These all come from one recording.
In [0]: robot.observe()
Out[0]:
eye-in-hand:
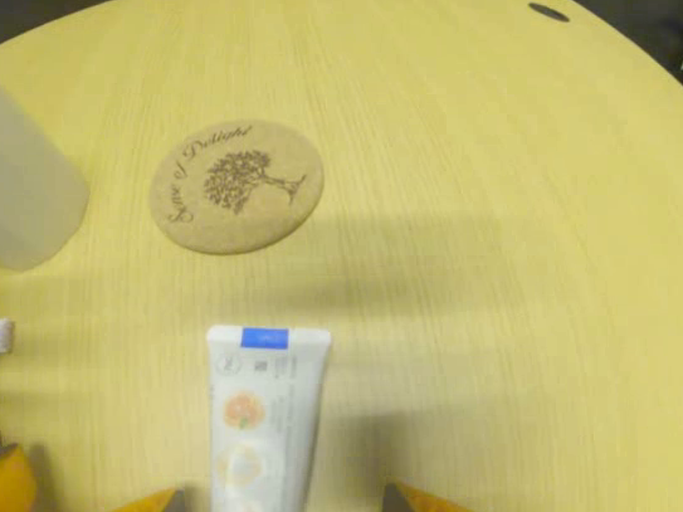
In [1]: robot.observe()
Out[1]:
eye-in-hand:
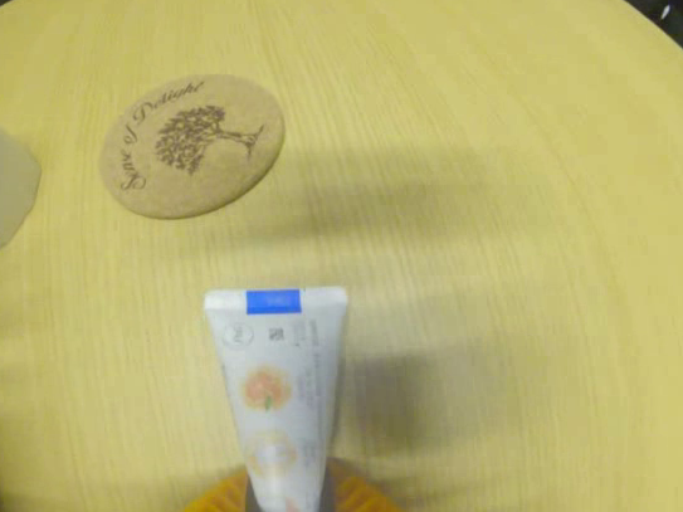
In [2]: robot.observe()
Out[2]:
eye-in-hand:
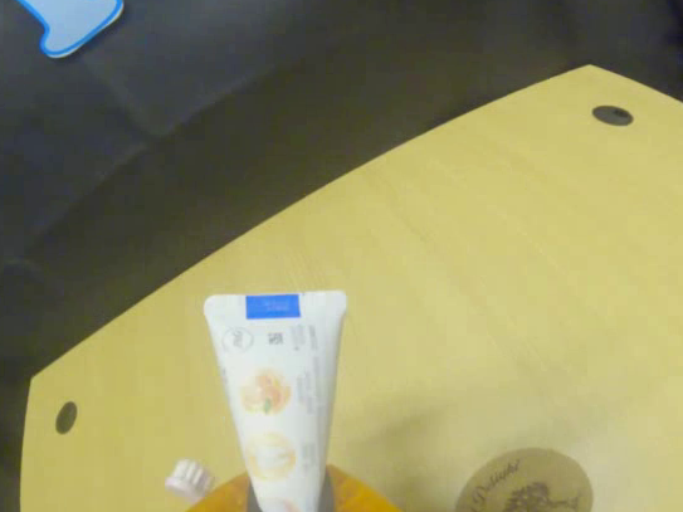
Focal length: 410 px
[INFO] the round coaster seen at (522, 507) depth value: 7.5in
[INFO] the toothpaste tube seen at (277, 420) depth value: 3.9in
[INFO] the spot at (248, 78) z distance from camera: 15.6in
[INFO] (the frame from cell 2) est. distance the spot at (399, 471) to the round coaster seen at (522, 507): 3.7in
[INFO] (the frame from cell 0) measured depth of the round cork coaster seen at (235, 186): 7.8in
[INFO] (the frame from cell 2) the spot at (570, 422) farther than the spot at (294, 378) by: 4.8in
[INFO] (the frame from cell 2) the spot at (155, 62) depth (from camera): 13.6in
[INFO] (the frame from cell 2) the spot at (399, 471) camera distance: 9.6in
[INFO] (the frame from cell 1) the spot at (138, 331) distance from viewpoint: 5.8in
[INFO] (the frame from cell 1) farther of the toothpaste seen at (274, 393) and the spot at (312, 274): the spot at (312, 274)
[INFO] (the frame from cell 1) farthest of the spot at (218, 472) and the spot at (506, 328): the spot at (506, 328)
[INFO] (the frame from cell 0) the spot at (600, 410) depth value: 6.0in
